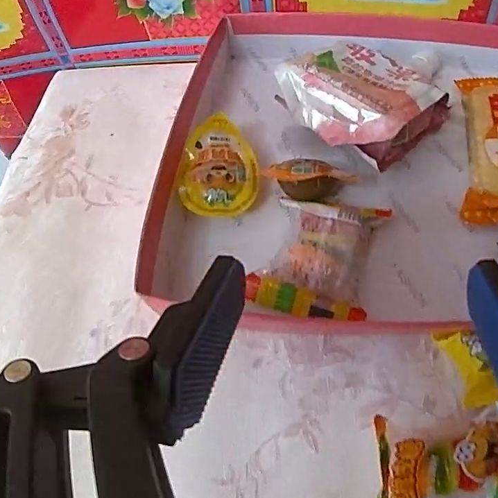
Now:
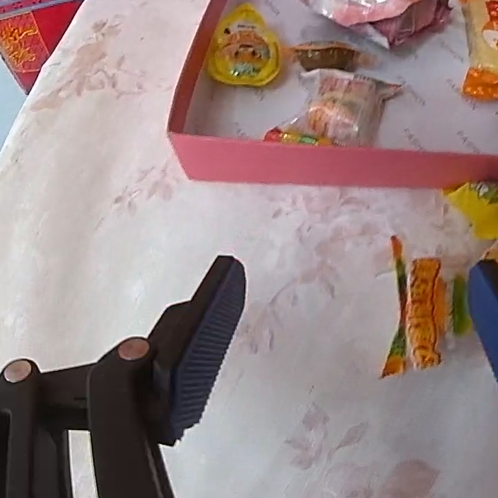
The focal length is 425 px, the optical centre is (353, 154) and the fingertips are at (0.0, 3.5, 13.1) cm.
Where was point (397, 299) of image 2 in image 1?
[379, 468]
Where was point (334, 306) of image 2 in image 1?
[317, 460]
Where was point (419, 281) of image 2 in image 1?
[402, 461]
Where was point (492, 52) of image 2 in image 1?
[495, 170]
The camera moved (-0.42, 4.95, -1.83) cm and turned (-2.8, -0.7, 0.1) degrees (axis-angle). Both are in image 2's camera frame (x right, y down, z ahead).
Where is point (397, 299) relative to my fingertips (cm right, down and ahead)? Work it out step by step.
In image 1: (379, 468)
Lens distortion: too large to triangulate
Depth by eye ≈ 15.2 cm
Right of the camera ≈ 1.6 cm
Down from the camera ≈ 5.4 cm
From the fingertips = (right, down, depth) − fingertips = (1.6, 5.4, 15.2) − (0.0, 3.5, 13.1) = (1.6, 1.9, 2.1) cm
Between the fingers? no
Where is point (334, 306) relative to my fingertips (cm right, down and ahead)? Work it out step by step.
In image 1: (317, 460)
Lens distortion: too large to triangulate
Depth by eye ≈ 14.9 cm
Right of the camera ≈ -0.7 cm
Down from the camera ≈ 5.6 cm
From the fingertips = (right, down, depth) − fingertips = (-0.7, 5.6, 14.9) − (0.0, 3.5, 13.1) = (-0.7, 2.1, 1.8) cm
Between the fingers? no
